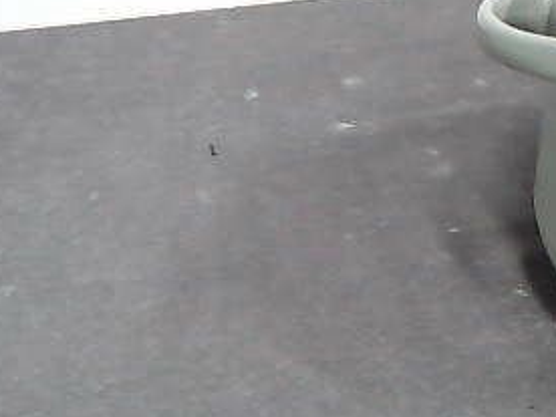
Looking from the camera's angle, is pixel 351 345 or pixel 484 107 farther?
pixel 484 107

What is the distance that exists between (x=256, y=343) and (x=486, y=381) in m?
0.089

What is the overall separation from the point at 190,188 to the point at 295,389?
0.174m

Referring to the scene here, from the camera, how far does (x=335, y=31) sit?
0.679 meters

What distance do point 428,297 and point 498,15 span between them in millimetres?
122

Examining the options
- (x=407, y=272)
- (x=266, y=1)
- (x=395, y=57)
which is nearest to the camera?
(x=407, y=272)

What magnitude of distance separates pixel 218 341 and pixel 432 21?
396mm

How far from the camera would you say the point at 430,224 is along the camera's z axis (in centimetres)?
42.4

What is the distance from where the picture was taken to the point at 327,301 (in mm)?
376

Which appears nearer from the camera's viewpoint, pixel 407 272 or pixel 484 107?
pixel 407 272

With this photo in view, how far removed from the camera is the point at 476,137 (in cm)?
50.1

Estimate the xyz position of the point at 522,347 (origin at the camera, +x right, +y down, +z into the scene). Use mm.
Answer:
(91, 52, 337)

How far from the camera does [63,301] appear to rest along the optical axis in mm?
392

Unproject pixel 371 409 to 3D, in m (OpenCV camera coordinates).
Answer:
(0.033, 0.070, 0.314)

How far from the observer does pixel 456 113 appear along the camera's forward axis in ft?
1.741

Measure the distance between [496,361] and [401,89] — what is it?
271 millimetres

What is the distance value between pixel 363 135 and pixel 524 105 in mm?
97

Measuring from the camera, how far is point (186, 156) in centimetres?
51.2

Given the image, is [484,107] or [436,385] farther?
[484,107]

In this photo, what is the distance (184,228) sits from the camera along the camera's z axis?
0.439 m

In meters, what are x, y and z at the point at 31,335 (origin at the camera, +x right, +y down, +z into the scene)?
(-0.100, 0.052, 0.371)

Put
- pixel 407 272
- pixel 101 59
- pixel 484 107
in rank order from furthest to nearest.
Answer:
pixel 101 59 → pixel 484 107 → pixel 407 272

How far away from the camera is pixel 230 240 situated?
0.426 metres
